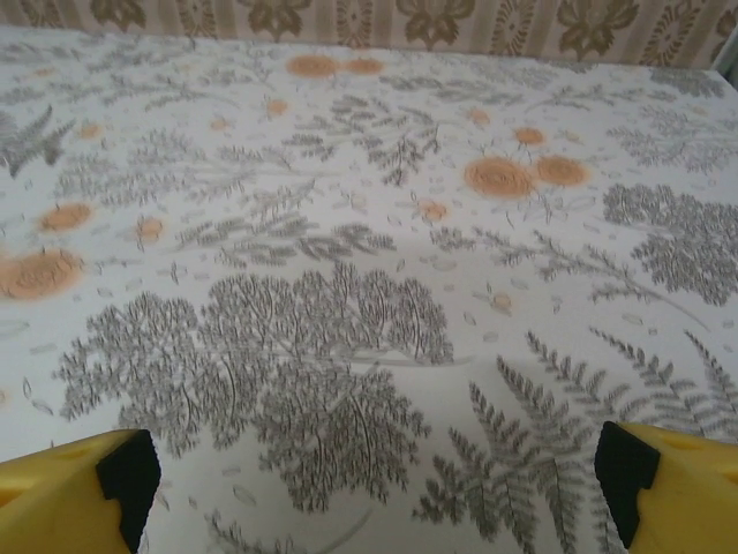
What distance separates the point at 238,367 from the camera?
0.177 meters
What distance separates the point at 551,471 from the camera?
0.157 meters
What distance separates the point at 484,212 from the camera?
0.245 meters
